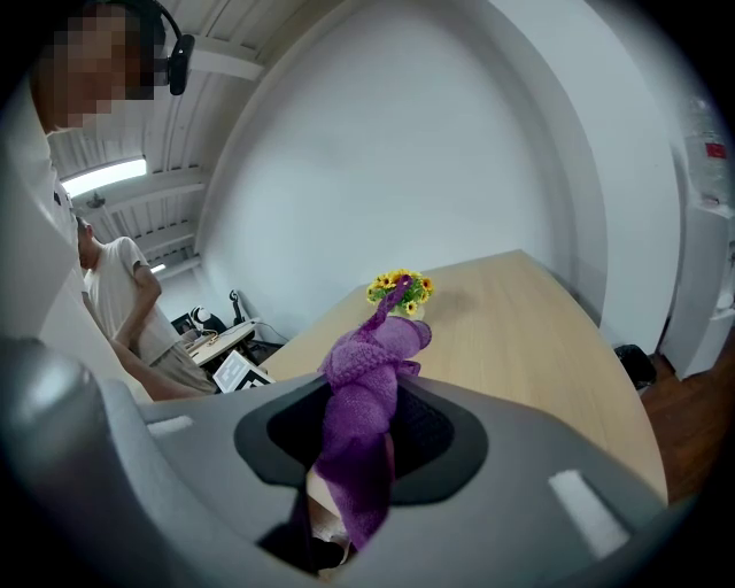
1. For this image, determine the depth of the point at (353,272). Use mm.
1171 millimeters
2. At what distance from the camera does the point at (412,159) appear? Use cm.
69.3 centimeters
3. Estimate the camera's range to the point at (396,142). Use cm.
68.8 centimeters
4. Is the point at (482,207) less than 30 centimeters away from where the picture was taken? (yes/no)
no
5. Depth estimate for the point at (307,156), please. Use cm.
93.6 centimeters
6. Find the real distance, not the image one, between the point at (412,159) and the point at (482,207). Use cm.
39.3 centimeters
